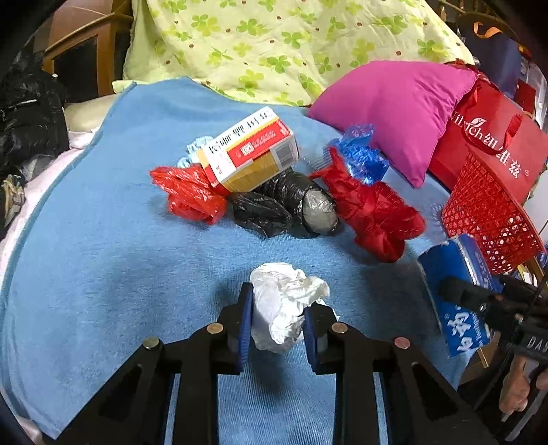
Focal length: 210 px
The distance from the camera to the blue blanket at 103,257 comes out to 0.15 m.
Between the blue bag at 363,154 and the spot at pixel 225,344, the more distant from the lens is the blue bag at 363,154.
In this image, the depth of the spot at pixel 398,322 is roughly 0.15 m.
